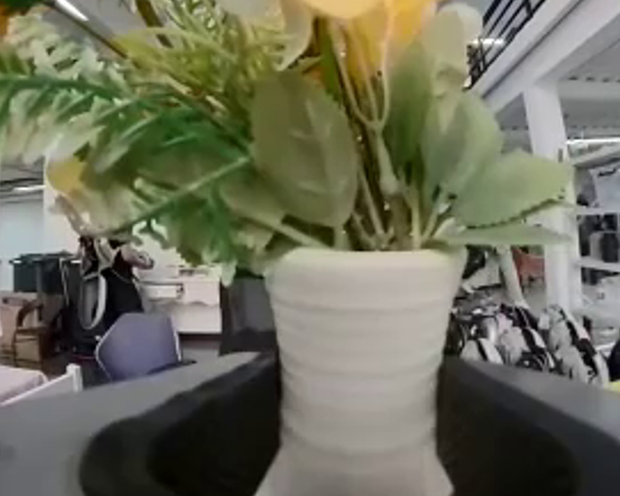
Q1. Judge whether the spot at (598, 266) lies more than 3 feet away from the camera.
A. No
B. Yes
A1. B. Yes

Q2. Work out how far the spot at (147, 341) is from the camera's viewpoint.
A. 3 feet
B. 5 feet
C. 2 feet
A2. B. 5 feet

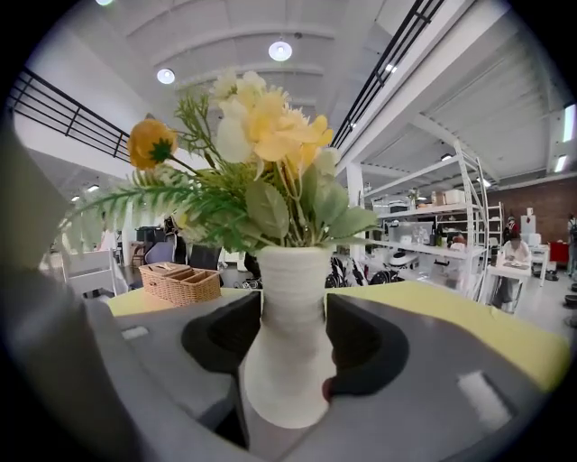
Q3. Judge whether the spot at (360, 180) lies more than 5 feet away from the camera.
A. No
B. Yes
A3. B. Yes

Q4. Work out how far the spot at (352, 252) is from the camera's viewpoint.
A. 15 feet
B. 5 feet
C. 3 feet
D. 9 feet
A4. D. 9 feet

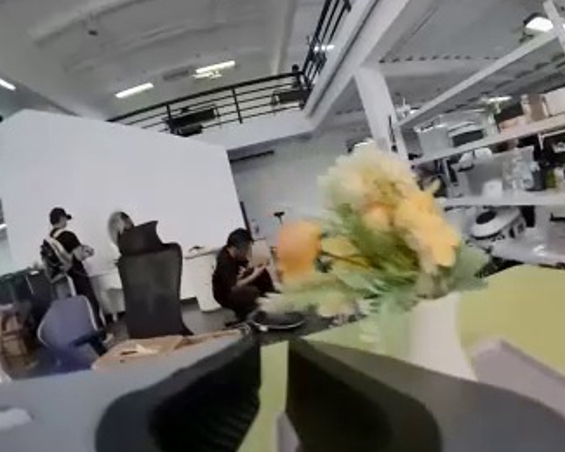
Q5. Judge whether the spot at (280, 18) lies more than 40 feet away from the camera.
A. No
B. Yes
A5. A. No

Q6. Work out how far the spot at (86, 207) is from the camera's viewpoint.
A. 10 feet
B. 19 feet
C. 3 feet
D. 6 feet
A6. A. 10 feet

